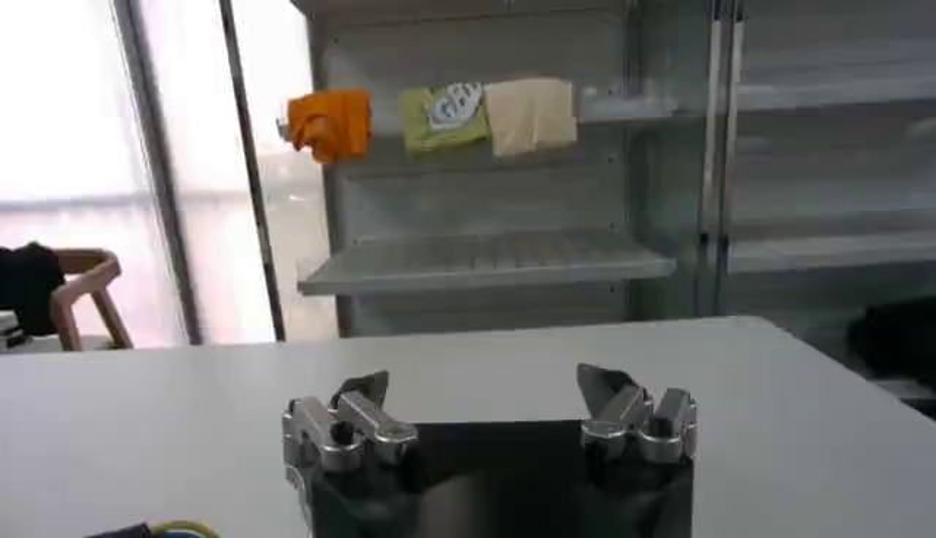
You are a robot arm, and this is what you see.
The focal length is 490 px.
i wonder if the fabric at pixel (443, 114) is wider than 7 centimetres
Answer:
Yes.
